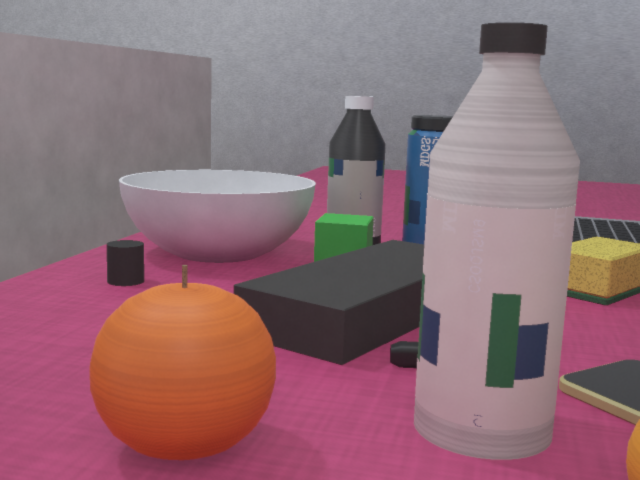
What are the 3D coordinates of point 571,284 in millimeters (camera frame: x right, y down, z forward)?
(214, 38, 645)

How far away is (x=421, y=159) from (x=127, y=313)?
51.1 centimetres

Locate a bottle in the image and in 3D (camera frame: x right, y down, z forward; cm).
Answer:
(357, 165), at (3.9, -7.7, 78.5)

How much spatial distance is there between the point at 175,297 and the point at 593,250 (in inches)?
17.07

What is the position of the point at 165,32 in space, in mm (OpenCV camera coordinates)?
(-854, -1147, 4186)

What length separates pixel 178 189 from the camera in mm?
832

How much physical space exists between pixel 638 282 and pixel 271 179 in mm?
390

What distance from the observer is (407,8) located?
3355mm

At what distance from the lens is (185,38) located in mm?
4111

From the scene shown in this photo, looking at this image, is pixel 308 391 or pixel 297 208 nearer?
pixel 308 391

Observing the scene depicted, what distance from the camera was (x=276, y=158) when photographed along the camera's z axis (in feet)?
12.734

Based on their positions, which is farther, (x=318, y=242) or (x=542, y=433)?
(x=318, y=242)

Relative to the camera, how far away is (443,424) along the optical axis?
0.363 metres

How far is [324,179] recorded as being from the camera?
1.436 meters

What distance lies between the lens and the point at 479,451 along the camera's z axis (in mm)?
356

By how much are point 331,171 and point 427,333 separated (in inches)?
17.82

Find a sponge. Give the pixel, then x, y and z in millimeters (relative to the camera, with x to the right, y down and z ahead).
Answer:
(604, 270), at (234, 25, 623)

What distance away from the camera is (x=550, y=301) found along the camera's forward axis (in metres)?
0.347
